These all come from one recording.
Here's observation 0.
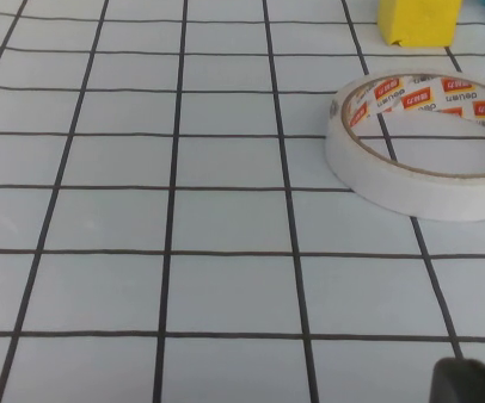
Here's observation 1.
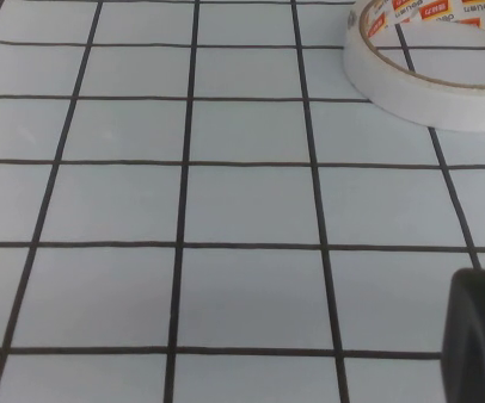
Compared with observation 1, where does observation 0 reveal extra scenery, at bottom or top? top
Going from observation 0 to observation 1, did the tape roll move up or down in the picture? up
